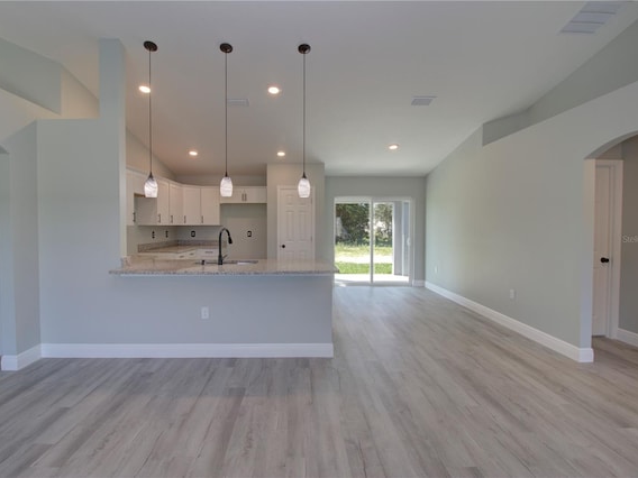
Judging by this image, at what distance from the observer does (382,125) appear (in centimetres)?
477

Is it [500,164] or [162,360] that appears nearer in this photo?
[162,360]

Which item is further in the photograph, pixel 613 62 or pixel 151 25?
pixel 613 62

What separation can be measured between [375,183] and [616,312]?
4409 millimetres

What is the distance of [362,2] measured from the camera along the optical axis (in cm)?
268

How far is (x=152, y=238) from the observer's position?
556cm

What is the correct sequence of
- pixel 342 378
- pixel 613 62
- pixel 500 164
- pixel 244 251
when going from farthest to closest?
pixel 244 251 > pixel 500 164 > pixel 613 62 > pixel 342 378

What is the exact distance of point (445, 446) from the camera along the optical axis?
1.97 meters

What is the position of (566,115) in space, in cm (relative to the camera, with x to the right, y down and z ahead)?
(257, -129, 344)

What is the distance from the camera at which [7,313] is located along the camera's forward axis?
2776mm

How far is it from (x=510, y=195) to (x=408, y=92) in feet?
6.36

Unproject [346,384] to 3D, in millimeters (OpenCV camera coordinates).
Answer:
(226, 1229, 2689)

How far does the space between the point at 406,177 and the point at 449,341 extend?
426cm

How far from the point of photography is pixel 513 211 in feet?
14.1

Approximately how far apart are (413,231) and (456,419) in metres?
5.29

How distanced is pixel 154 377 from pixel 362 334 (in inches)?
91.2

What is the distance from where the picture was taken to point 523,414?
2.32 metres

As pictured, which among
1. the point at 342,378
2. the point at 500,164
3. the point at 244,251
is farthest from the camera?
the point at 244,251

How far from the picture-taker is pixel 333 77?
3.62 m

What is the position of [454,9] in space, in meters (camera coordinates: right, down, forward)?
(1.15, -1.96, 2.77)

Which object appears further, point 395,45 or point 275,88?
point 275,88

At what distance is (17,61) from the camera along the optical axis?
122 inches

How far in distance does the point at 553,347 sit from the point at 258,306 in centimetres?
322
